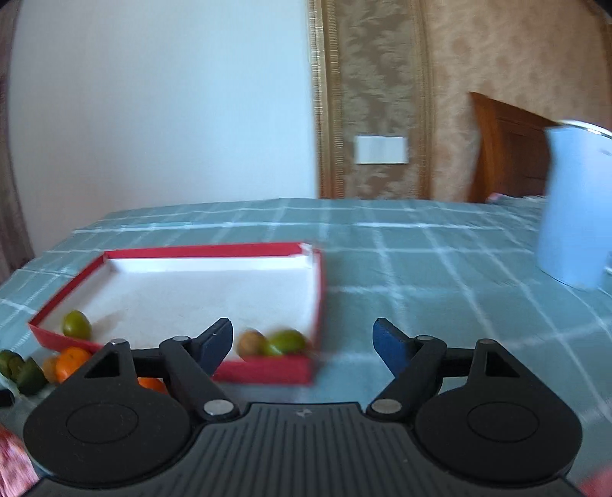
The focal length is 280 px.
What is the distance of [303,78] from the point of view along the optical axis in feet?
2.639

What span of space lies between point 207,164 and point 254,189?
0.178 metres

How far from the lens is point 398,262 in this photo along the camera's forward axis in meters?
0.375

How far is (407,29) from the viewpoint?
69.3cm

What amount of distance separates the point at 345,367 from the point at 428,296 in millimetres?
140

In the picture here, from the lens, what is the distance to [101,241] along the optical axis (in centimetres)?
50.8

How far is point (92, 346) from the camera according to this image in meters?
0.191

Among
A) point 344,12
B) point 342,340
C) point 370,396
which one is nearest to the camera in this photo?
point 370,396

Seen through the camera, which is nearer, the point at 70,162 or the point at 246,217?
the point at 246,217

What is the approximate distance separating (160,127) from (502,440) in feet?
3.306

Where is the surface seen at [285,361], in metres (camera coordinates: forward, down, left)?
(0.191, 0.075, 0.012)

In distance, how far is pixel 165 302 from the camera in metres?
0.304

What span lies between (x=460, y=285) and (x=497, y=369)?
0.274m

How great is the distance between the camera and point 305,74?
0.798 m

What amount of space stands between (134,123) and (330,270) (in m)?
0.845

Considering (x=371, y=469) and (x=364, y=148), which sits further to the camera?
(x=364, y=148)

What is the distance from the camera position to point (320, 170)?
843mm

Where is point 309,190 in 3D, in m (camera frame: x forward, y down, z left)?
(0.958, -0.220, -0.021)

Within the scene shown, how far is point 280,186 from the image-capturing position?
936 millimetres

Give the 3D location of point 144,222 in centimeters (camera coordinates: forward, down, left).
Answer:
(57.7, -7.4, 35.8)

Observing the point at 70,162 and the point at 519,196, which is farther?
the point at 519,196

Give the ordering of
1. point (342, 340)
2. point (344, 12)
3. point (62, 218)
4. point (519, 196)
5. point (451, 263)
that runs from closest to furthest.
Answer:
point (342, 340) < point (451, 263) < point (344, 12) < point (62, 218) < point (519, 196)

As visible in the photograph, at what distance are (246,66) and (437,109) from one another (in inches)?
26.98
